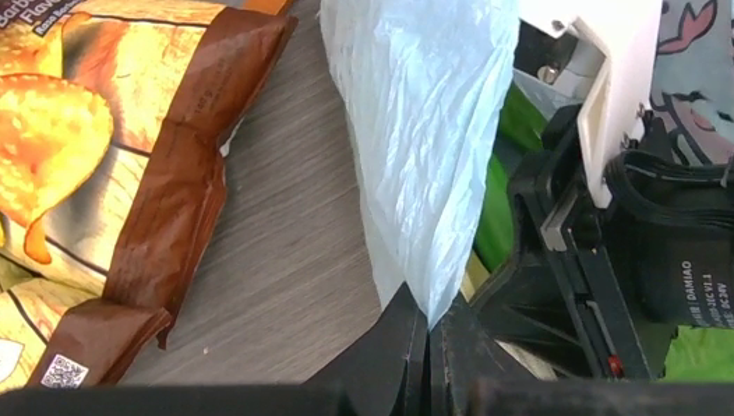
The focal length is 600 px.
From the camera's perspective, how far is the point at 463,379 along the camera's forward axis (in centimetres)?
8.2

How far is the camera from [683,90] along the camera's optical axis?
0.34 meters

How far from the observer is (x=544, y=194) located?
18.7 centimetres

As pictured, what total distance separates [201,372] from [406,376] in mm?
288

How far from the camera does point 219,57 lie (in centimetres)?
29.1

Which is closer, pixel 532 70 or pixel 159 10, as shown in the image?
pixel 532 70

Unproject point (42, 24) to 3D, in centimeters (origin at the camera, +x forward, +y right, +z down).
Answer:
(28.6, -14.2, -8.1)

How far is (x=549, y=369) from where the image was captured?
0.852 ft

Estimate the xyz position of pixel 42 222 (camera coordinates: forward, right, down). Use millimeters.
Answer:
(295, -148, 7)

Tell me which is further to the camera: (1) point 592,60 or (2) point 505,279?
(2) point 505,279

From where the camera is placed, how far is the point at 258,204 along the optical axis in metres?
0.36

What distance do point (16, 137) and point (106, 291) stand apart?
81mm

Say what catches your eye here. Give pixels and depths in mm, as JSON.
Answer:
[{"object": "barbecue crisp packet", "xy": [57, 145], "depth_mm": 285}]

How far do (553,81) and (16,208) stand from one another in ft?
0.81

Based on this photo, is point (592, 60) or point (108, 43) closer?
point (592, 60)

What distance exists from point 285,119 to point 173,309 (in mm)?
127

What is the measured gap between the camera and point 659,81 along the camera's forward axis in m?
0.35

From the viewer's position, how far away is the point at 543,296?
0.795 feet
